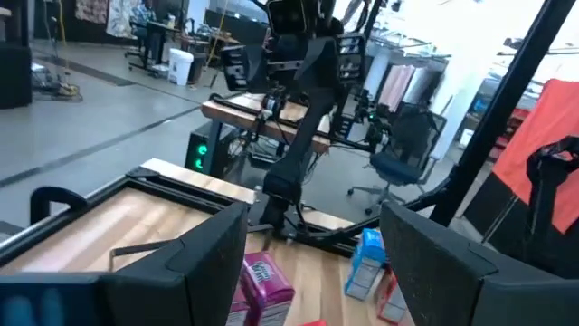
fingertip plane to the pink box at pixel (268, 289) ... 16 cm
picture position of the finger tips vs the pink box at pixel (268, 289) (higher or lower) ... higher
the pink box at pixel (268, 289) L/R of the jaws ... left
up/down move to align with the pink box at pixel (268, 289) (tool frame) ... down: 19 cm
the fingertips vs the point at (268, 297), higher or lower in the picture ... higher
